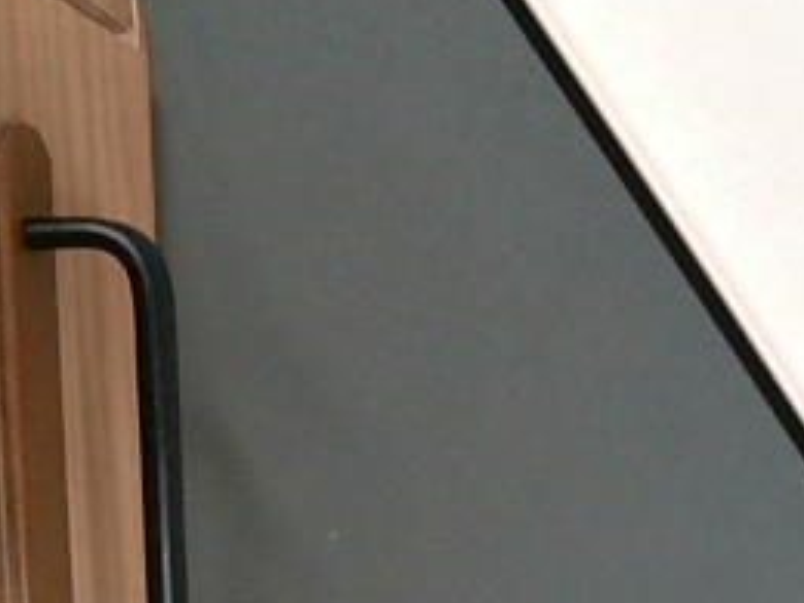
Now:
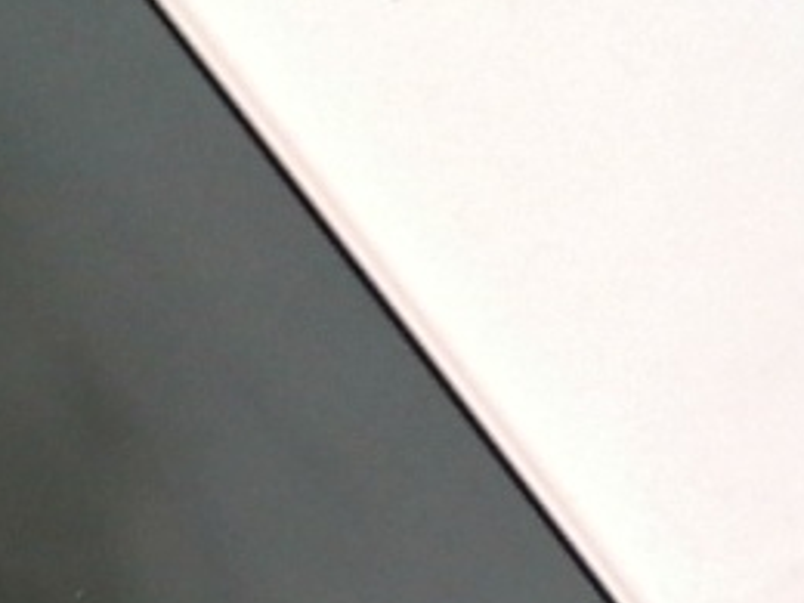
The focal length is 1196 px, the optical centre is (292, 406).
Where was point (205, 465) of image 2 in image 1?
[475, 410]
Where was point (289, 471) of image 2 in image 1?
[562, 422]
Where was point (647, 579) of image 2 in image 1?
out of view
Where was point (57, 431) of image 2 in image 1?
[322, 365]
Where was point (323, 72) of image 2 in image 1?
[638, 8]
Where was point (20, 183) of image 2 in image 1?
[304, 106]
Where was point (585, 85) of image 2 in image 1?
out of view
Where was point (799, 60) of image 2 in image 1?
out of view
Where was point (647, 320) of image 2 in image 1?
out of view
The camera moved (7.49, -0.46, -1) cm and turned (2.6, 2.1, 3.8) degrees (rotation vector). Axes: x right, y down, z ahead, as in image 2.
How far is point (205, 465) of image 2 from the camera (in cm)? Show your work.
Match in image 1: (475, 410)
Lens distortion: small
Corrected for the turn = (475, 410) rotated by (-2.6, -2.1, -3.8) degrees = (432, 453)
Parallax in x = 432 - 205 = 227 px
Pixels from centre = 432 - 292 = 140 px
Depth = (focal length * move right - pixels from centre * move ahead) / parallax = (1196 * 7.49 - 140 * (-1)) / 227 = (8958.04 - (-140)) / 227 = 9098.04 / 227 = 40.1 cm
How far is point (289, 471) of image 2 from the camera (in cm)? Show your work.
Match in image 1: (562, 422)
Lens distortion: small
Corrected for the turn = (562, 422) rotated by (-2.6, -2.1, -3.8) degrees = (519, 460)
Parallax in x = 519 - 289 = 230 px
Pixels from centre = 519 - 292 = 227 px
Depth = (focal length * move right - pixels from centre * move ahead) / parallax = (1196 * 7.49 - 227 * (-1)) / 230 = (8958.04 - (-227)) / 230 = 9185.04 / 230 = 39.9 cm
